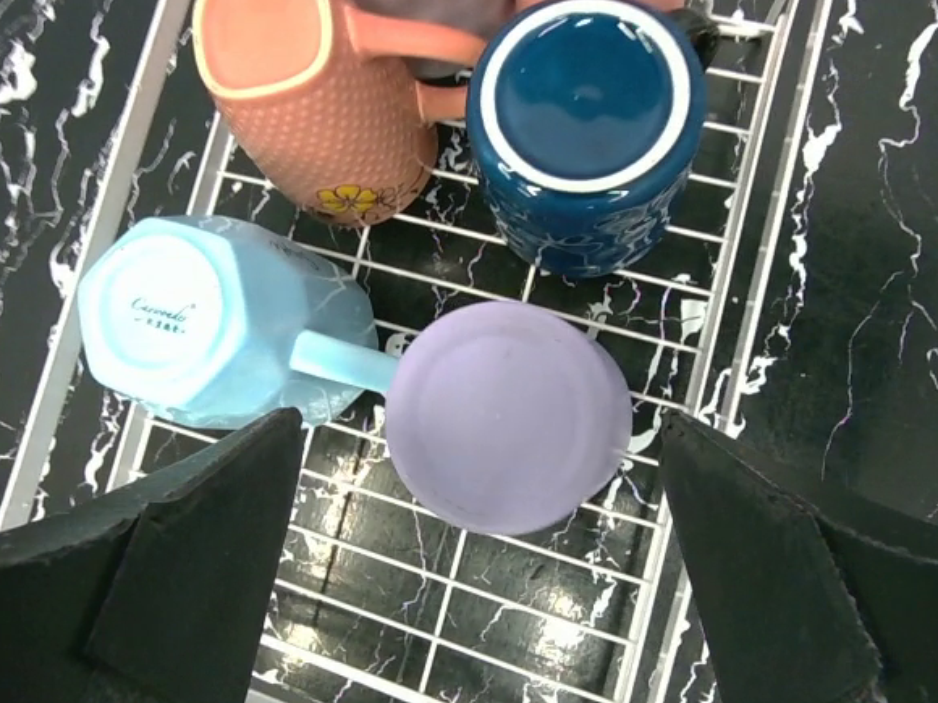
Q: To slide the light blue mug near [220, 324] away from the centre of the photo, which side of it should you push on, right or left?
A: right
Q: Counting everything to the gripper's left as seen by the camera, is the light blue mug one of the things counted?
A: yes
